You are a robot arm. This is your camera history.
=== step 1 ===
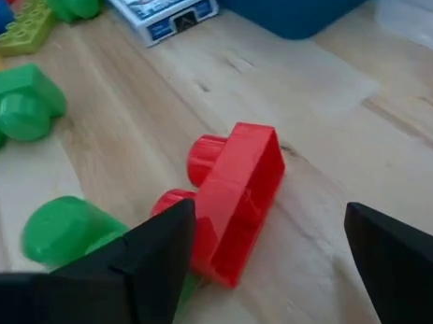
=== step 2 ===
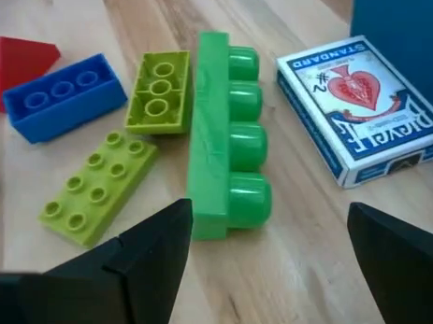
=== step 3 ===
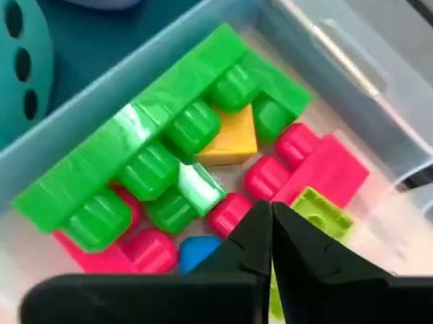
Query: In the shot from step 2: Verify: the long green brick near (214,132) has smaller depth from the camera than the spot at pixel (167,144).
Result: Yes
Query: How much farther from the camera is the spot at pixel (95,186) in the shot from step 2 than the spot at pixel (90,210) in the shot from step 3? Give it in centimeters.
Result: 3.6 cm
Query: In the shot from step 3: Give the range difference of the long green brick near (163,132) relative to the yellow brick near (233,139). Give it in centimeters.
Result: Approximately -2.9 cm
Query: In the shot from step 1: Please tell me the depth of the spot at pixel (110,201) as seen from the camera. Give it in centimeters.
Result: Approximately 16.6 cm
